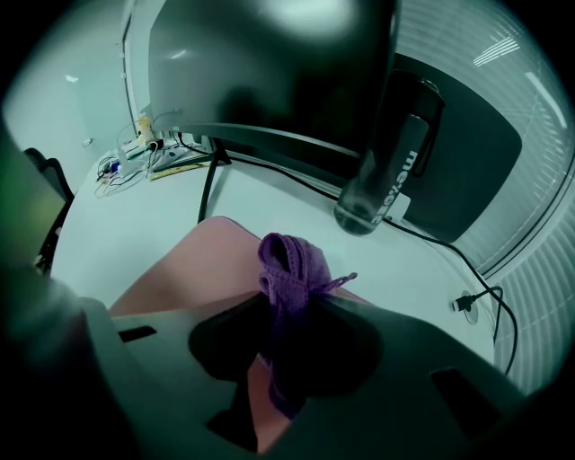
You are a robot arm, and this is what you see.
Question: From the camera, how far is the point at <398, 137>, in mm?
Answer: Approx. 91 millimetres.

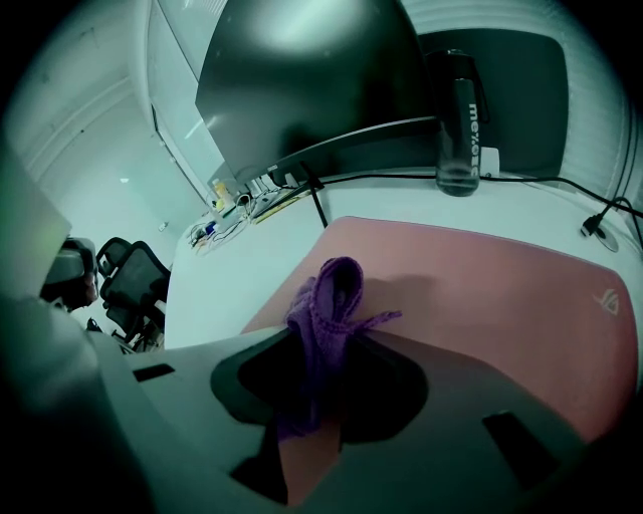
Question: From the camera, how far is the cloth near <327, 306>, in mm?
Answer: Approx. 87 millimetres.

